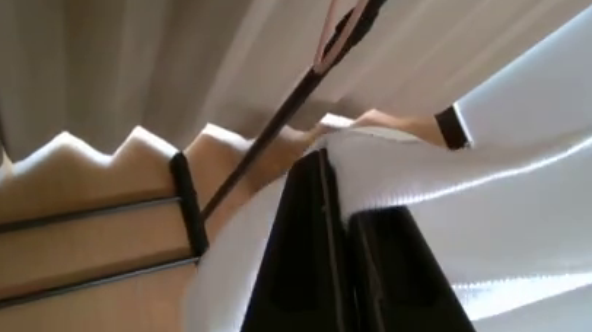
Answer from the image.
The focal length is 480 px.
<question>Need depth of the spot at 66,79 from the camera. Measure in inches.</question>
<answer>about 34.8 in</answer>
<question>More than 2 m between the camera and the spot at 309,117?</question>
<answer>nope</answer>
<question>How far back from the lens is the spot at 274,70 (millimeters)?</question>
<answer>about 1024 mm</answer>
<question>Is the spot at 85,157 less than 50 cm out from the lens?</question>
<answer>nope</answer>
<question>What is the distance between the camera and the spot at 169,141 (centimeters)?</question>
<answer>about 120.6 cm</answer>
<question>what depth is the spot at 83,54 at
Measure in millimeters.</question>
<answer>about 825 mm</answer>
